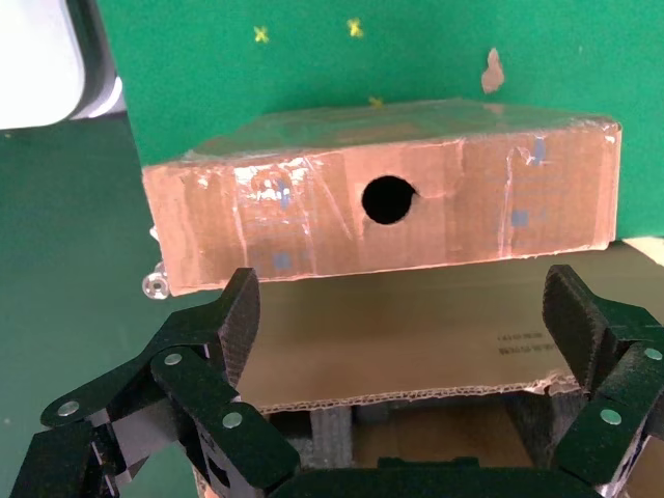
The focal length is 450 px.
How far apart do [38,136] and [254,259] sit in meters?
0.345

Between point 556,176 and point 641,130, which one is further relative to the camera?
point 641,130

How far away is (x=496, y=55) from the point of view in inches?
13.71

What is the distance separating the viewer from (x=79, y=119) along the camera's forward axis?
1.346ft

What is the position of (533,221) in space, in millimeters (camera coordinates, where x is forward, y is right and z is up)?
(169, 78, 11)

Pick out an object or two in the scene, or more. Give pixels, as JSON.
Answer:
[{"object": "cardboard box", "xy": [387, 203]}, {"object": "carton", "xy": [431, 337]}]

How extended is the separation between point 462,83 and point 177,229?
10.68 inches

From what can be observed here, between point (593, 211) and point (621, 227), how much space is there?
10.72 inches

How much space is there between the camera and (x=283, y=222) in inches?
7.10

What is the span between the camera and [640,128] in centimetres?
35.5

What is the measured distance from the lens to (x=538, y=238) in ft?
0.561

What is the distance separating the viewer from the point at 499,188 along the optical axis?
166mm

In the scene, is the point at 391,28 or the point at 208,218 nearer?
the point at 208,218

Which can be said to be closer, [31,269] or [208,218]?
[208,218]

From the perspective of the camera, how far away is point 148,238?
44.8 centimetres

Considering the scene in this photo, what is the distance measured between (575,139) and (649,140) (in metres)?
0.272

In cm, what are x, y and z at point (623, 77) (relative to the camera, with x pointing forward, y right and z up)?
(34.3, 23.4, 13.9)

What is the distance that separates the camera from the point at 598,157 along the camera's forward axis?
0.161 metres
